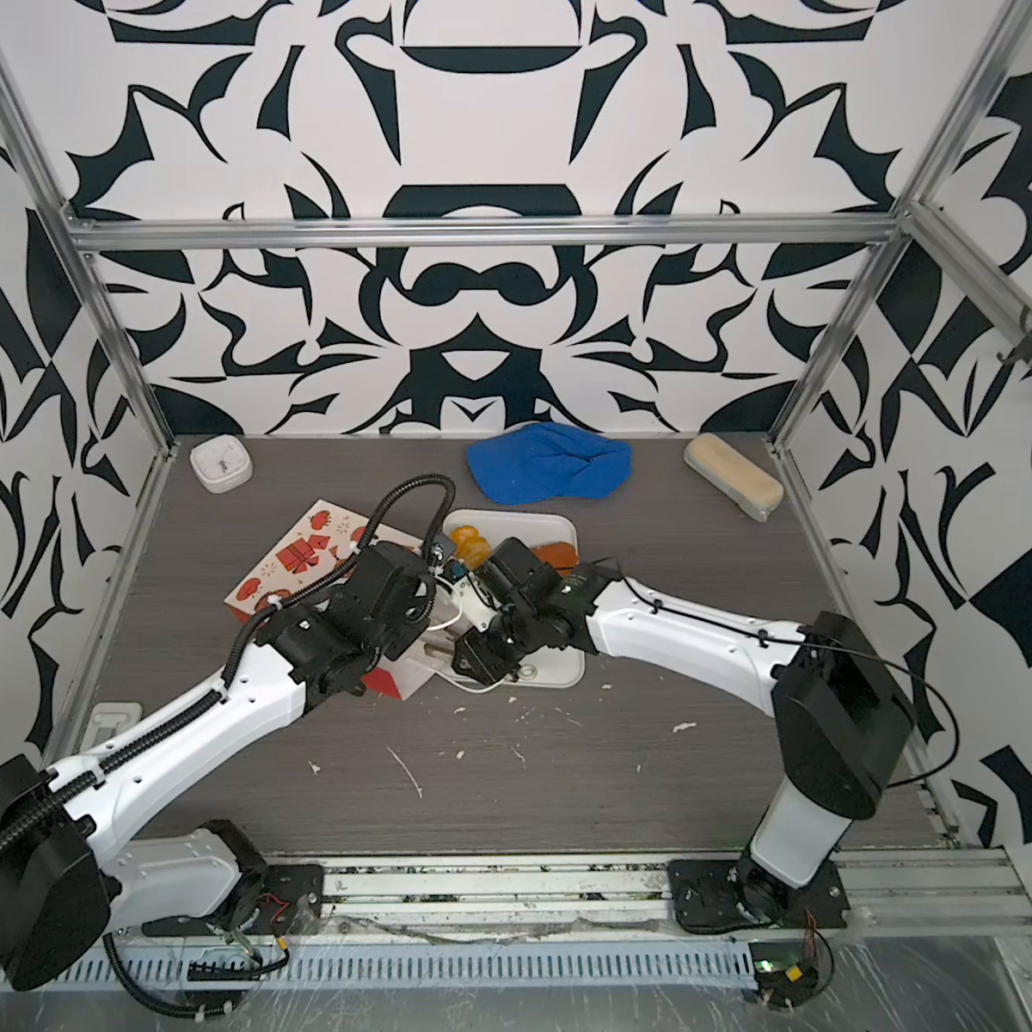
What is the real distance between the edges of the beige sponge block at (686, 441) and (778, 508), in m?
0.189
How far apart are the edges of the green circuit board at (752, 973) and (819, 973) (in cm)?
6.8
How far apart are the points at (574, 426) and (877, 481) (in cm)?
50.4
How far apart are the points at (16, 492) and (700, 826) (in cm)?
97.8
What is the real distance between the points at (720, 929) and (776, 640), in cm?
43.4
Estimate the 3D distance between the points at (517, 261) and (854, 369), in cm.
59.1
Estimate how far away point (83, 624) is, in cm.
102.8
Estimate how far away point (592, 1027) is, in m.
0.677
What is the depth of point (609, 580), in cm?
63.0
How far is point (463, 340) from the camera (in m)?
1.115
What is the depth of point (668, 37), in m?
0.779
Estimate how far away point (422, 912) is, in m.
0.744
